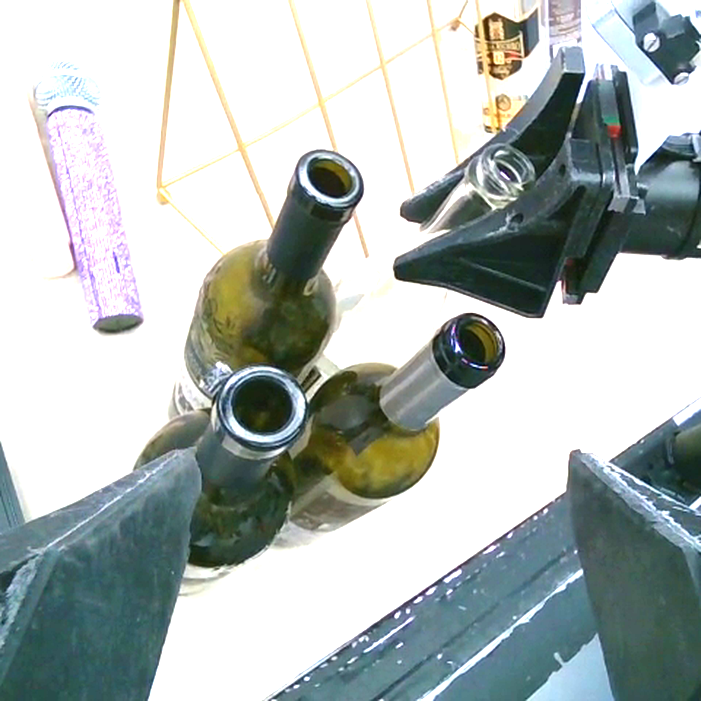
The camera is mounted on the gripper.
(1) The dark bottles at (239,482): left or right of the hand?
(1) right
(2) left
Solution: (2)
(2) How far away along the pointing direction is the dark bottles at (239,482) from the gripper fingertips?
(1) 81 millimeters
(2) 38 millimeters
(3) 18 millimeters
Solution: (2)
